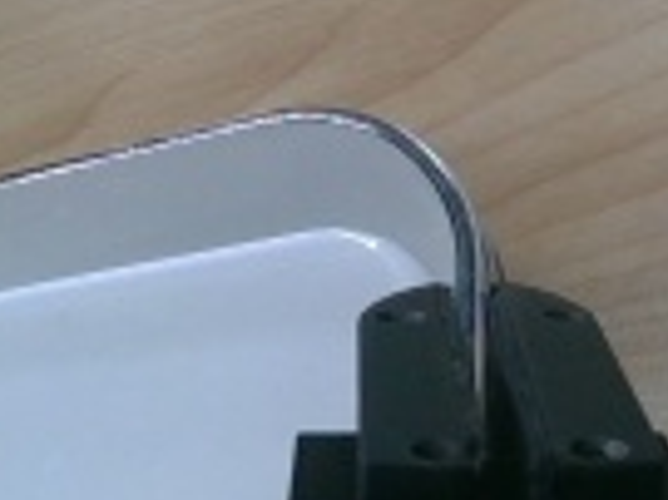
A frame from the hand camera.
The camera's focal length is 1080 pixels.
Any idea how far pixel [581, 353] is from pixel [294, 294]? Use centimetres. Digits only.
7.7
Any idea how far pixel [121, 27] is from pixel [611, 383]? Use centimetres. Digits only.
16.8
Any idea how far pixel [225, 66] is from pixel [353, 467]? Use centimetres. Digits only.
13.6
